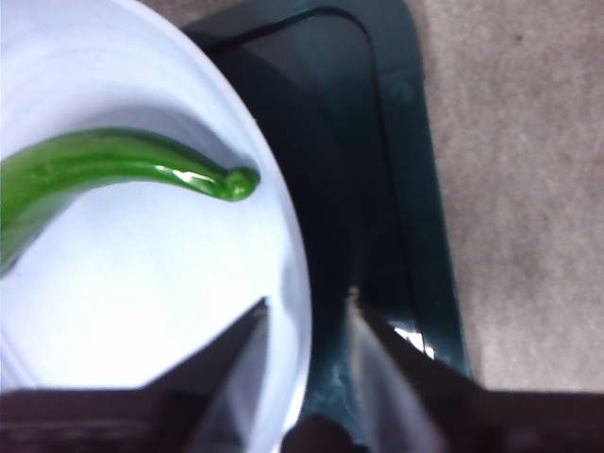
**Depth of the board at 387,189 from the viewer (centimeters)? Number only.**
13.2

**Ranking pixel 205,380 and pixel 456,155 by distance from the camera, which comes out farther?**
pixel 456,155

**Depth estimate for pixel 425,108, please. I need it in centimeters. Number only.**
12.3

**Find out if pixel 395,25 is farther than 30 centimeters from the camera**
No

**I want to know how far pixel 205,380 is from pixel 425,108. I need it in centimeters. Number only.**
9.3

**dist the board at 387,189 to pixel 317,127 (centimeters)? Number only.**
3.0

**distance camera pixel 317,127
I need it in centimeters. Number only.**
13.8

